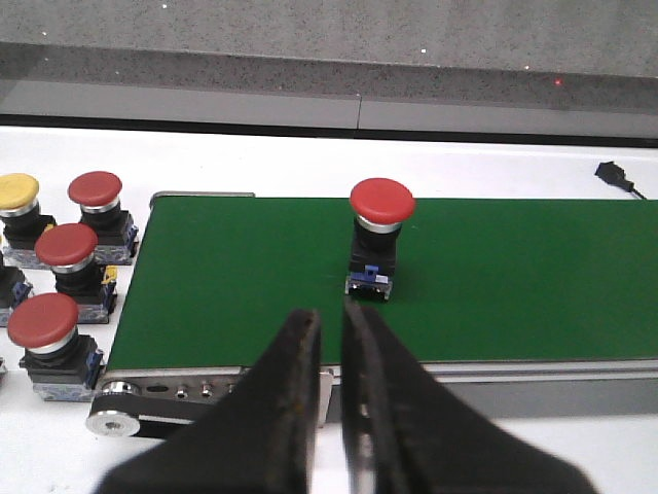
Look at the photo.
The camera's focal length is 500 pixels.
[request] 2 centimetres wide hole, the red button at pixel (380,200) pass or not
Answer yes or no.
[reply] No.
[request] Work out whether the yellow button at pixel (19,187) or the red button at pixel (380,200) is the more distant one.
[reply] That would be the yellow button.
[request] Please estimate how far the yellow button at pixel (19,187) lies from the red button at pixel (380,200).
[reply] About 27.5 centimetres, straight-line.
